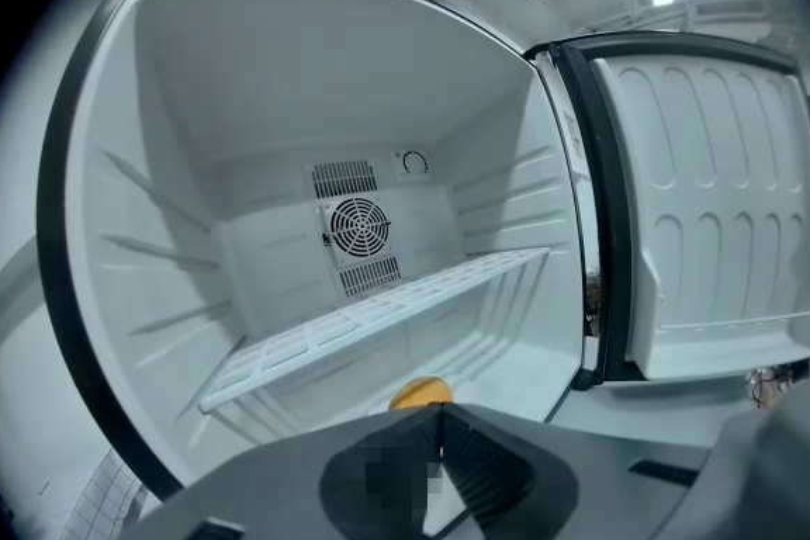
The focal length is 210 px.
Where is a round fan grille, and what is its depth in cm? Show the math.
Position in the image: (359, 228)
Edges: (344, 201), (375, 255)
Size in the image = √((375 - 344)² + (255 - 201)²) = 62 px
True size ≈ 8.6 cm
Distance = focal length · true size / size in the image = 210 · 8.6 / 62 = 29.1 cm
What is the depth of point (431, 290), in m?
0.173
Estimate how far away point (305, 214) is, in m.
0.231
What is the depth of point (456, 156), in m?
0.312
